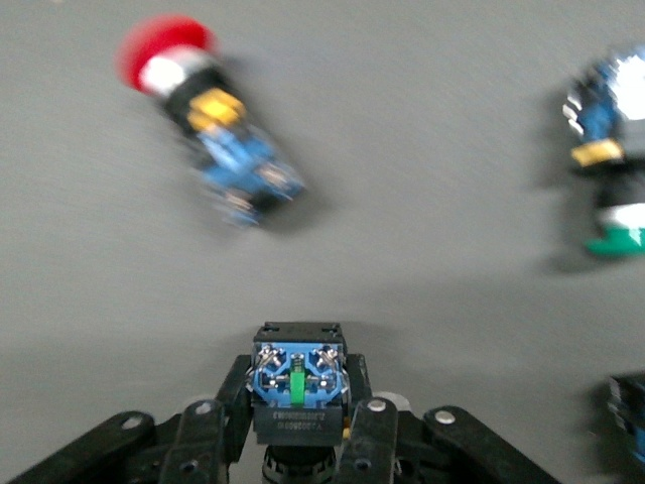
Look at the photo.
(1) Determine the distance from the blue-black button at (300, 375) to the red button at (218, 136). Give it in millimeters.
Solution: Approx. 90mm.
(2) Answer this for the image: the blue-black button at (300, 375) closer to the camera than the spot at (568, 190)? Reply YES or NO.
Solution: YES.
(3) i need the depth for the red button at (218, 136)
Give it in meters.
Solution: Approx. 0.141m.
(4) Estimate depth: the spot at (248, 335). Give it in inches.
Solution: Approx. 7.2in.
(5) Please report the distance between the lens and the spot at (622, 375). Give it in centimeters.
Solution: Approx. 17.6cm.
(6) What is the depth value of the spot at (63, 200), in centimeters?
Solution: Approx. 18.1cm.
